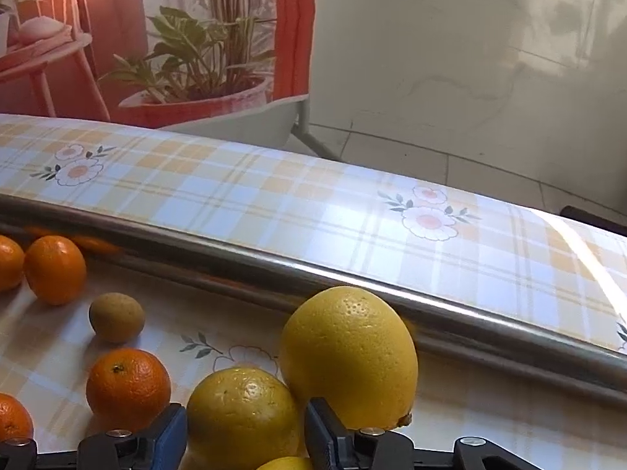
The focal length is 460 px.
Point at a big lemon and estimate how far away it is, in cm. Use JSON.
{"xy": [346, 350], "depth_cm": 16.8}
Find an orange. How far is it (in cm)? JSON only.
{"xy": [54, 261], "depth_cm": 23.1}
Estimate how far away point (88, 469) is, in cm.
8.0
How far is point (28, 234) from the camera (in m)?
0.276
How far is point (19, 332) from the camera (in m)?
0.242
